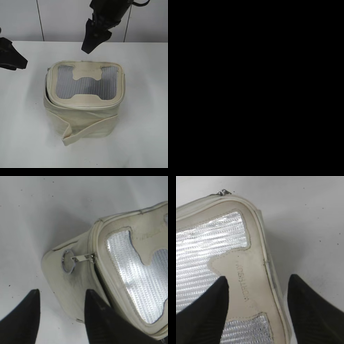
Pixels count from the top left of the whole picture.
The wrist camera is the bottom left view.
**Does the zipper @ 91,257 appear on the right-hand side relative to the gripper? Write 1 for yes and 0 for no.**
1

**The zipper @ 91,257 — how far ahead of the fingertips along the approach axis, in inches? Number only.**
2.2

